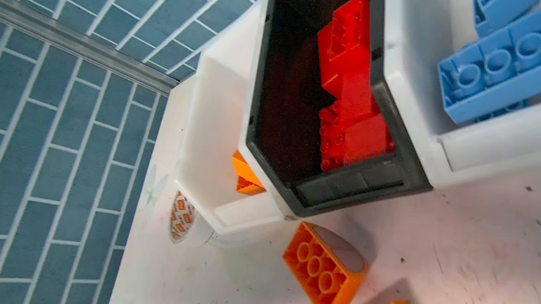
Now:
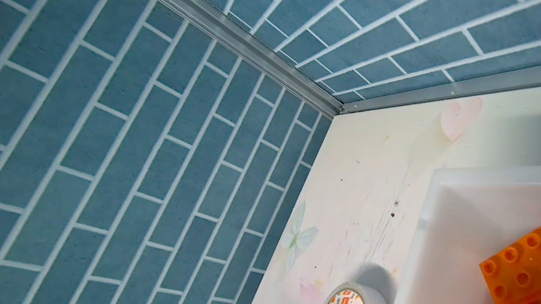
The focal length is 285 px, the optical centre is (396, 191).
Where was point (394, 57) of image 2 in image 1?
[199, 19]
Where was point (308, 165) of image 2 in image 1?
[152, 141]
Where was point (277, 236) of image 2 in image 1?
[134, 208]
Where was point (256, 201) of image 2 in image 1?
[102, 180]
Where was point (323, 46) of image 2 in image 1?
[135, 19]
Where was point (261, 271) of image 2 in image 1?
[123, 247]
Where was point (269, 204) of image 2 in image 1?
[119, 182]
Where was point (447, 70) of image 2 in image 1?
hidden
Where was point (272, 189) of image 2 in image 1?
[119, 168]
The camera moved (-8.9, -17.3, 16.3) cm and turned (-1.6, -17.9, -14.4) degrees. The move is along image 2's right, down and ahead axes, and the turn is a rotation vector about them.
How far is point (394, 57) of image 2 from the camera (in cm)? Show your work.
In image 1: (199, 19)
Lens distortion: small, but non-square pixels can throw off triangulation
Depth by eye ≈ 36.7 cm
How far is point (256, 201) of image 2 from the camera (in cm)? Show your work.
In image 1: (102, 180)
Lens distortion: small
Corrected for the turn = (102, 180) rotated by (1.6, 17.9, 14.4) degrees = (253, 127)
Parallax in y = 127 - 201 = -74 px
Pixels from centre = 127 - 191 = -64 px
Depth = (focal length · move down - pixels from centre · move ahead) / parallax = (285 · (-17.3) - (-64) · 16.3) / (-74) = (-4930.5 - (-1043.2)) / (-74) = -3887.3 / (-74) = 52.5 cm
